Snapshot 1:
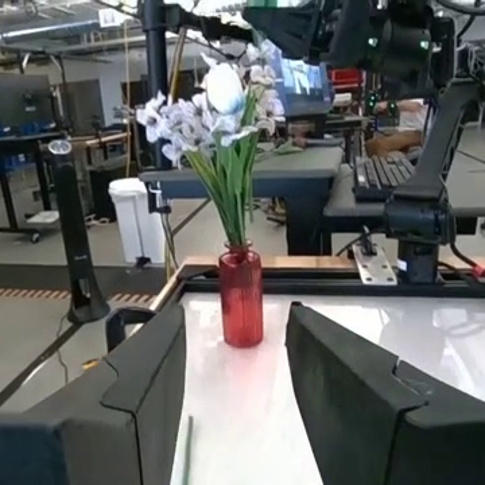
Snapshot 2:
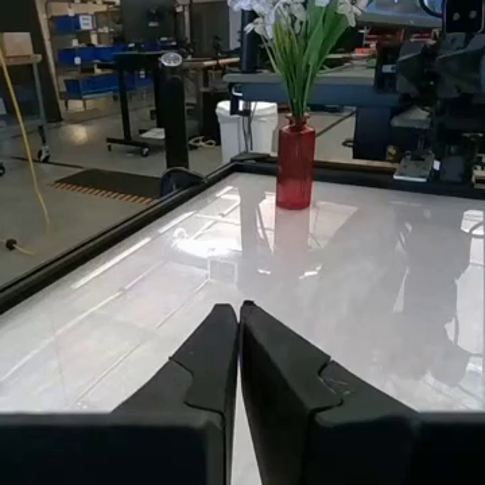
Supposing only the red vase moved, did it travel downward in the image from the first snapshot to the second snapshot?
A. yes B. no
B
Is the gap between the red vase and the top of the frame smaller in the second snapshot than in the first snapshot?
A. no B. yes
B
